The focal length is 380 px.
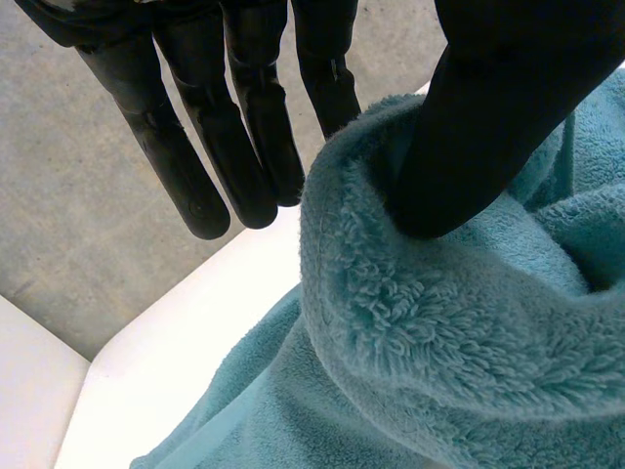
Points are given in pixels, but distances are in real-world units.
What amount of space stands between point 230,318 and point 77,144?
325 mm

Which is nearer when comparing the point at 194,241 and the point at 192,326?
the point at 192,326

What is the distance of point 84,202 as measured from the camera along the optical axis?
0.532 metres

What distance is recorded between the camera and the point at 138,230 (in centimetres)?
56.5

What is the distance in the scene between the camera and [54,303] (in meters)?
0.554

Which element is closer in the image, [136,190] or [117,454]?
[117,454]

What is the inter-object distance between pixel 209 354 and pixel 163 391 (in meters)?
0.057

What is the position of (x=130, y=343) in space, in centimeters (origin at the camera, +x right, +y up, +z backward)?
(-25.4, -14.7, -52.9)

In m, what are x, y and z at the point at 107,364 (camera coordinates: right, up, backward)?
(-0.279, -0.173, -0.517)

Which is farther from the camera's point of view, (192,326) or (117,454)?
(192,326)

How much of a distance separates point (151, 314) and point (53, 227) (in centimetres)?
18.1

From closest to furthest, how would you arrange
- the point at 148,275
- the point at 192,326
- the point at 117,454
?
the point at 117,454, the point at 192,326, the point at 148,275

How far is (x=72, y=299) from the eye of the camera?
1.839 feet

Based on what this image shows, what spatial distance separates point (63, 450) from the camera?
40.6 centimetres

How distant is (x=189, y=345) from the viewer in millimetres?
423

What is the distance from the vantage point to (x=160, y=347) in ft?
1.521

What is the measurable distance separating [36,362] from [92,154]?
0.278 m

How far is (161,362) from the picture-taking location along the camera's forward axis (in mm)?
432

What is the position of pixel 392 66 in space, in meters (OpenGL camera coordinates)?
(0.130, 0.282, -0.629)

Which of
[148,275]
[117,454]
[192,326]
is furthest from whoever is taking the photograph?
[148,275]

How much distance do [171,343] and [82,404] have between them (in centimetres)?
14.2

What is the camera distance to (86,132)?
1.675ft

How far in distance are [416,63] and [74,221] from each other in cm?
58.6
